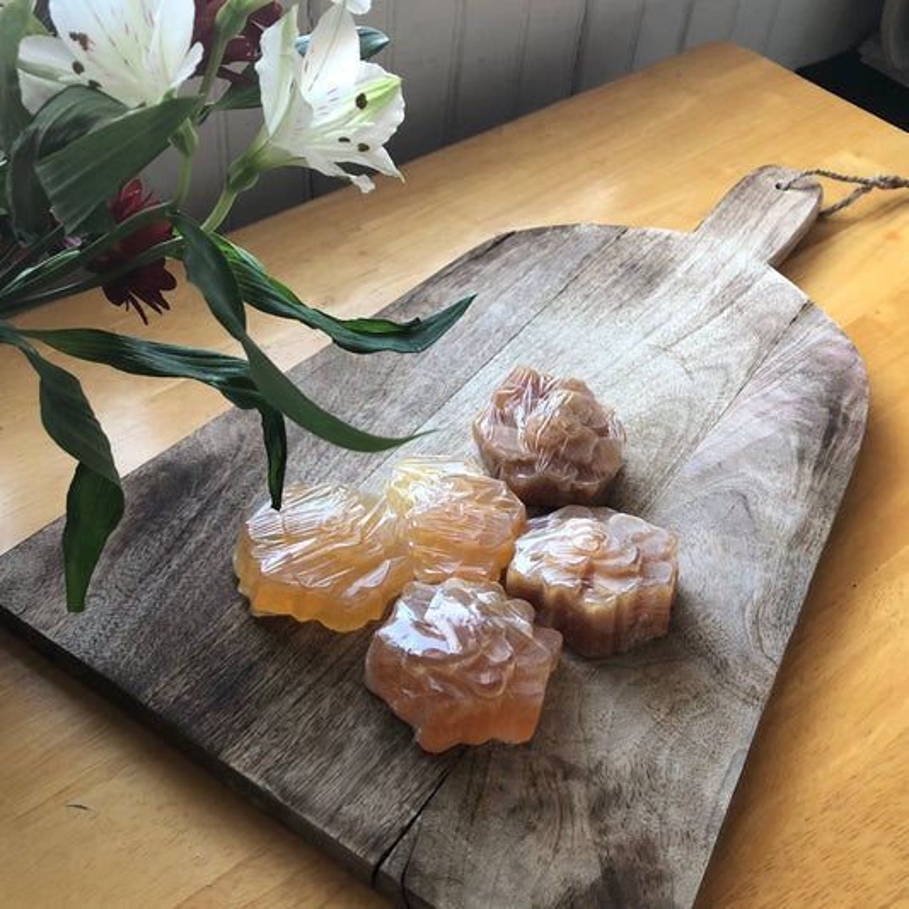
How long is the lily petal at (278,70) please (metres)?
approximately 0.040 m
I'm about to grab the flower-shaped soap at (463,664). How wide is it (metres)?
approximately 0.069 m
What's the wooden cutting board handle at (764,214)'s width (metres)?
approximately 0.055 m
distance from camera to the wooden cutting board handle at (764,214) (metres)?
approximately 1.137 m
